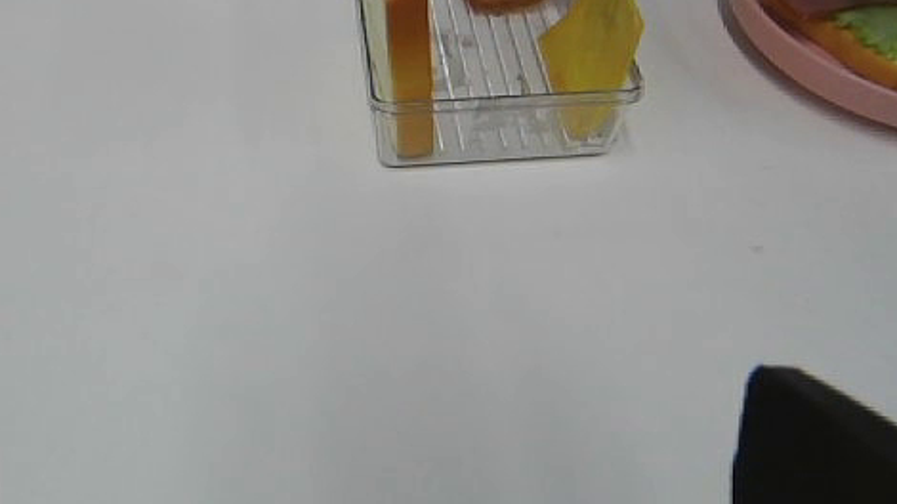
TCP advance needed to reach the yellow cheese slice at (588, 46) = 39.1 centimetres.
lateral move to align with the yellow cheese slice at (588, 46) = 12.5 centimetres to the right.
